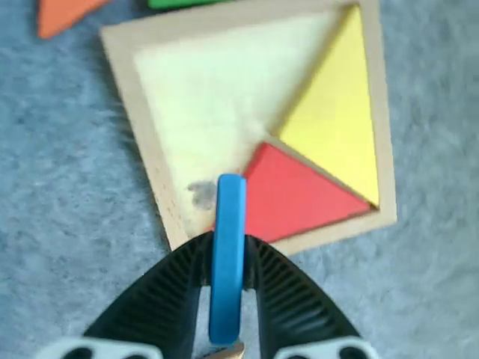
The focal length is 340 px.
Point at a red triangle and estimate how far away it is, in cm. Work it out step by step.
Location: (299, 197)
Opposite edges: (278, 239), (317, 172)
Size in the image = sqrt((317 - 278)^2 + (239 - 172)^2) = 78 px
Actual size: about 4.1 cm
Distance from the camera = focal length * actual size / size in the image = 340 * 4.1 / 78 = 17.9 cm
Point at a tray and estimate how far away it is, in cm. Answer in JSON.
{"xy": [123, 67], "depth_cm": 14.1}
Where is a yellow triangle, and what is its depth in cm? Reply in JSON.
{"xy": [337, 127], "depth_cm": 16.9}
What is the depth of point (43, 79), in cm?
13.9
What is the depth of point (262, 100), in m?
0.164
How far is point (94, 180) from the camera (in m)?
0.153
